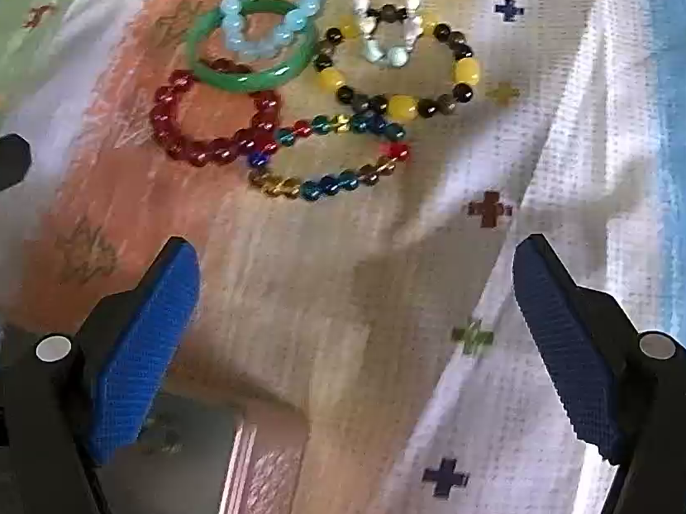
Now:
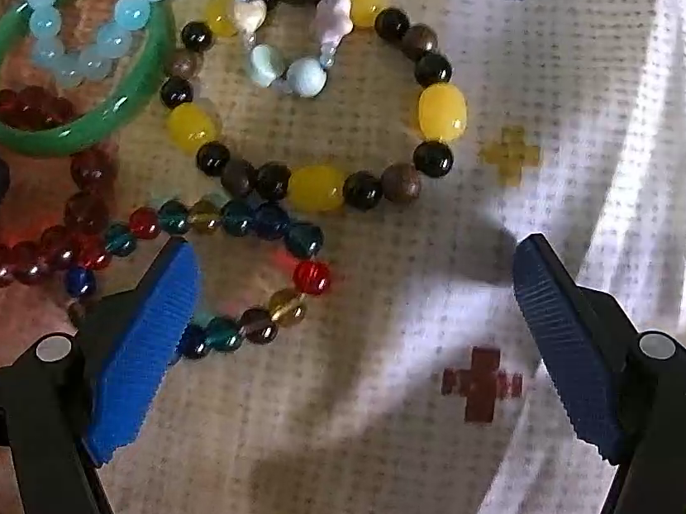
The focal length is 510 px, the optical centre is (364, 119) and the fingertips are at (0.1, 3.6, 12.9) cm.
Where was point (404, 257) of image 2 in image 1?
[447, 141]
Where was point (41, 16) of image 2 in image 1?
[231, 19]
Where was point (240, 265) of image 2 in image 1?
[358, 146]
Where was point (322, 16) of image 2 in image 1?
[406, 26]
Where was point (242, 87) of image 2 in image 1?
[360, 61]
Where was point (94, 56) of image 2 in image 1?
[269, 43]
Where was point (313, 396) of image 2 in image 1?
[395, 218]
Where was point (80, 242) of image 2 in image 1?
[260, 137]
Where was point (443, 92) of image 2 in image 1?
[468, 62]
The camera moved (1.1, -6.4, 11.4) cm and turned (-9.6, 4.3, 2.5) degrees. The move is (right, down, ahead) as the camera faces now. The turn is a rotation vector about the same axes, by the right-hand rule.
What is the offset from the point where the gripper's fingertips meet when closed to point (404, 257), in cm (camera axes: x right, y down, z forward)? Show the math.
Match in image 1: (447, 141)
Lens distortion: small
Corrected for the turn = (447, 141) rotated by (9.6, -4.3, -2.5) degrees = (408, 53)
Shift in y = 53 - 257 = -204 px
Pixels from centre = 53 - 119 = -66 px
Depth = (focal length * move down - pixels from centre * move ahead) / shift = (510 * (-6.4) - (-66) * 11.4) / (-204) = (-3264 - (-752.4)) / (-204) = -2511.6 / (-204) = 12.3 cm
Right of the camera = (x - centre x) * depth / focal length = (404 - 364) * 12.3 / 510 = 1.0 cm
Down from the camera = (y - centre y) * depth / focal length = (257 - 119) * 12.3 / 510 = 3.3 cm
Offset = (right, down, depth) - fingertips = (1.0, 3.3, 12.3) - (0.1, 3.6, 12.9) = (0.9, -0.3, -0.6) cm
Between the fingers? yes
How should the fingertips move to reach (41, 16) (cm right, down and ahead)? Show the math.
Match in image 1: (231, 19)
Lens distortion: too large to triangulate
Depth by eye ≈ 14.6 cm
Right of the camera ≈ -11.0 cm
Down from the camera ≈ -3.5 cm
Offset = (right, down, depth) - fingertips = (-11.0, -3.5, 14.6) - (0.1, 3.6, 12.9) = (-11.1, -7.1, 1.7) cm
Between the fingers? no
